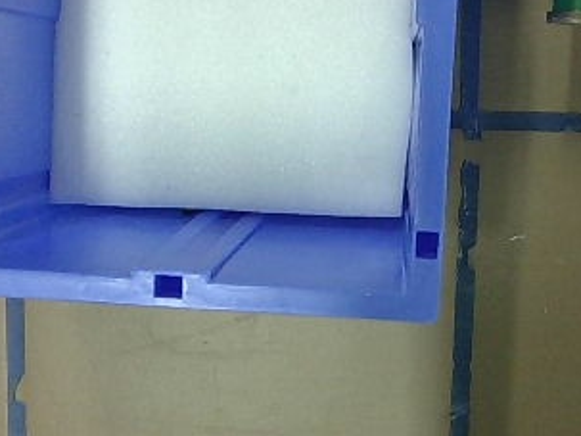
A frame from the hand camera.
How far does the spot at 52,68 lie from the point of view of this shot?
About 43.8 centimetres
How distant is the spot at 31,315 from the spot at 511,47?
About 29.5 centimetres
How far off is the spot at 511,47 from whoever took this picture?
About 44.3 centimetres
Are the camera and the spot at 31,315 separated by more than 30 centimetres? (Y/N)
Y
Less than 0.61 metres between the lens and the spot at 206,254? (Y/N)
Y
